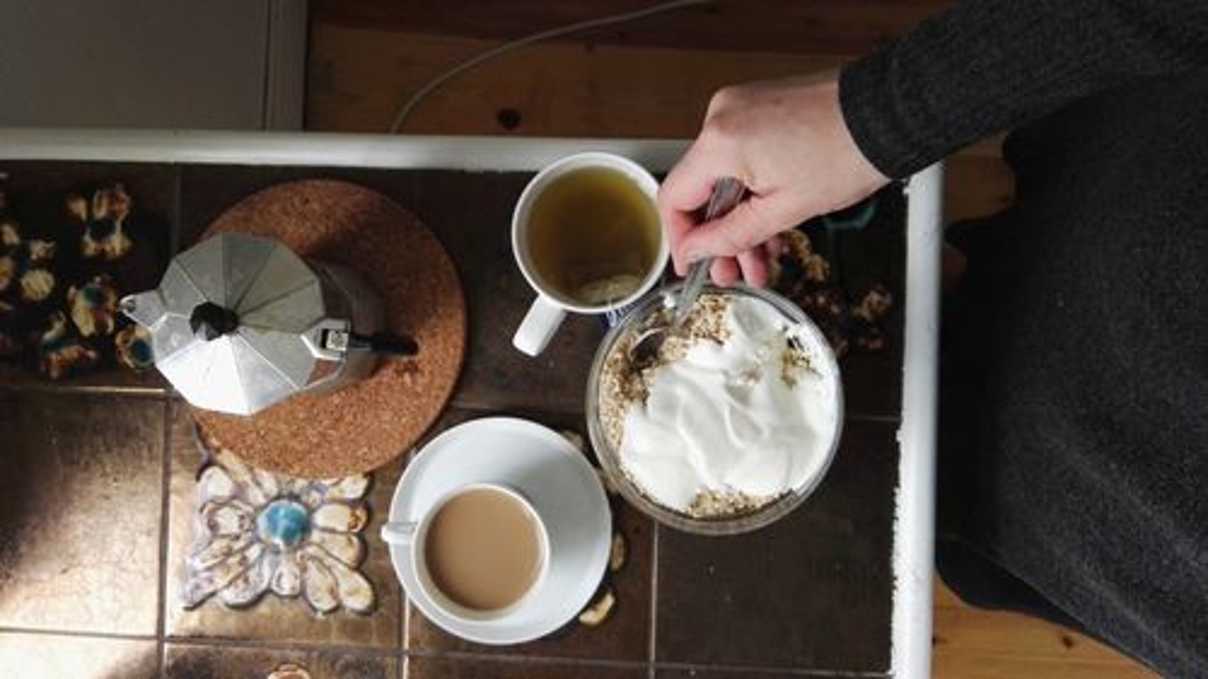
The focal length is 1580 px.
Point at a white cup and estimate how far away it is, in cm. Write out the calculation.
Position in the image: (544, 293)
Edges: (530, 353), (610, 153)
Span in the image = sqrt((610 - 530)**2 + (353 - 153)**2) = 215 px
True span ~ 13.1 cm
Distance = focal length * true span / span in the image = 1580 * 13.1 / 215 = 96.3 cm
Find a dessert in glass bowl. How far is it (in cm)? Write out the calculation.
Position in the image: (716, 411)
Edges: (595, 448), (837, 375)
Span in the image = sqrt((837 - 595)**2 + (448 - 375)**2) = 253 px
True span ~ 14.6 cm
Distance = focal length * true span / span in the image = 1580 * 14.6 / 253 = 91.2 cm
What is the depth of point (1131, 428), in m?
0.82
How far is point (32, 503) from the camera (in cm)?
101.3
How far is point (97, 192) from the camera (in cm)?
101.9
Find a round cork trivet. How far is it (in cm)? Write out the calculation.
Position in the image: (409, 310)
Edges: (341, 474), (366, 189)
Span in the image = sqrt((366 - 341)**2 + (474 - 189)**2) = 286 px
True span ~ 18.0 cm
Distance = focal length * true span / span in the image = 1580 * 18.0 / 286 = 99.4 cm
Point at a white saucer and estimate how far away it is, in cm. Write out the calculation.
Position in the image: (547, 496)
Edges: (455, 428), (578, 612)
Span in the image = sqrt((578 - 455)**2 + (612 - 428)**2) = 221 px
True span ~ 13.7 cm
Distance = focal length * true span / span in the image = 1580 * 13.7 / 221 = 97.9 cm
